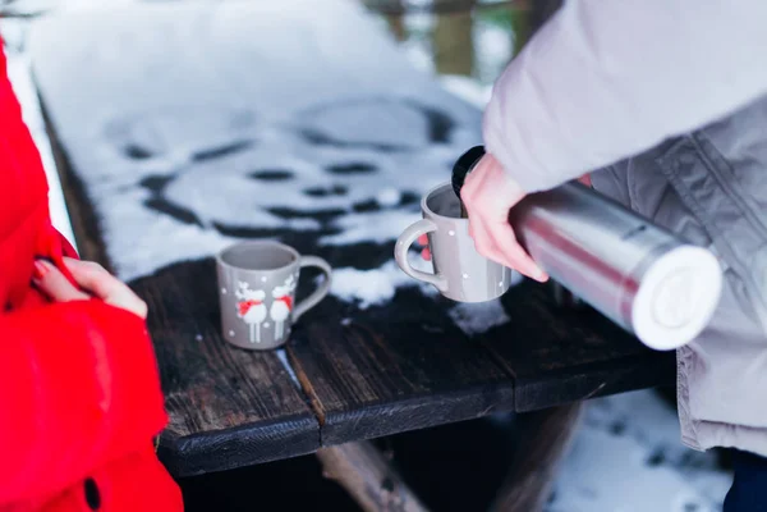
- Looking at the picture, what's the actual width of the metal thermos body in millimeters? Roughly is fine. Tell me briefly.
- Best guess: 77 mm.
